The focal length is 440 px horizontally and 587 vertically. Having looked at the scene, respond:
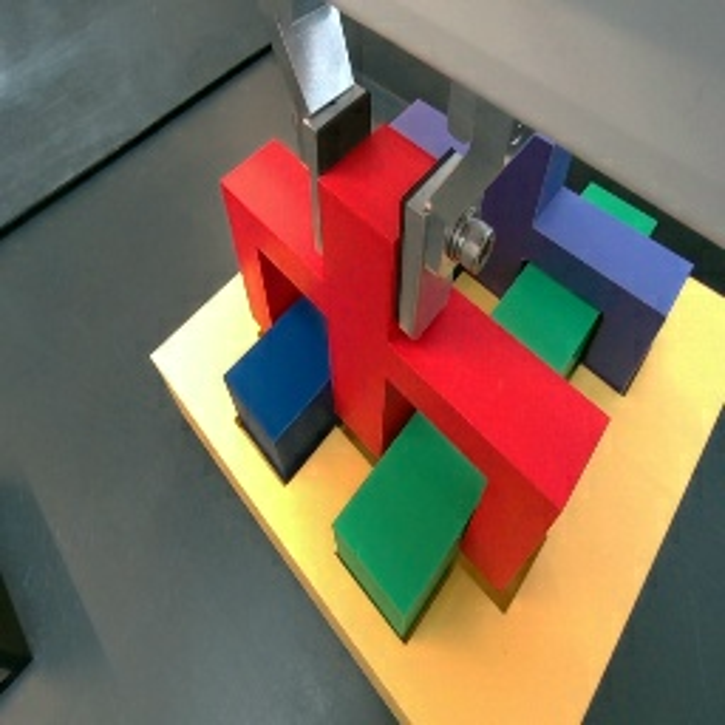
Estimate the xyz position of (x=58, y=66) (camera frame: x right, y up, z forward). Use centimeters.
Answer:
(-26.1, 19.5, 38.5)

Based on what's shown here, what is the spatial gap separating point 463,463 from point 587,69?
5.00 inches

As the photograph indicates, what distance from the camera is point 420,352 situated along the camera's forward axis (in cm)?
14.5

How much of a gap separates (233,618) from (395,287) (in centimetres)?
17.1

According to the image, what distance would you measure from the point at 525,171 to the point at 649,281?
0.210ft

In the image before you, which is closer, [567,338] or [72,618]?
[567,338]

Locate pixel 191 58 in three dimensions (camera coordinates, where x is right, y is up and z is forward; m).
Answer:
(-0.162, 0.226, 0.434)

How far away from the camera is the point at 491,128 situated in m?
0.10

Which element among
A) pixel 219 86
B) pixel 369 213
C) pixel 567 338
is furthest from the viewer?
pixel 219 86

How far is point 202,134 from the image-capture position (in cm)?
41.6

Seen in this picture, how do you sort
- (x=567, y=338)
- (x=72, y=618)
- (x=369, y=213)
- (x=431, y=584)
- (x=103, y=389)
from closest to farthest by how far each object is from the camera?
(x=369, y=213), (x=431, y=584), (x=567, y=338), (x=72, y=618), (x=103, y=389)

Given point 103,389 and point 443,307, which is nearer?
point 443,307

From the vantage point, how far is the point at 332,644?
0.22 m

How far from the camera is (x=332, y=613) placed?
18.0 cm

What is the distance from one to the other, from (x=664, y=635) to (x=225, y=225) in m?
0.35

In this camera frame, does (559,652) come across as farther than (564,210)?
No

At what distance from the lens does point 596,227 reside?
20.5 cm

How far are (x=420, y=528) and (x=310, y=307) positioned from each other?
94mm

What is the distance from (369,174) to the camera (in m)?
0.13

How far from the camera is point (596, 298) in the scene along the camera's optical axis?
7.92 inches

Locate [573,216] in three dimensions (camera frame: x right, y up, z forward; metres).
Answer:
(0.104, 0.052, 0.209)

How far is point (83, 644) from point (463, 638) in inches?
7.71

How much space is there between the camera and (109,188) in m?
0.39
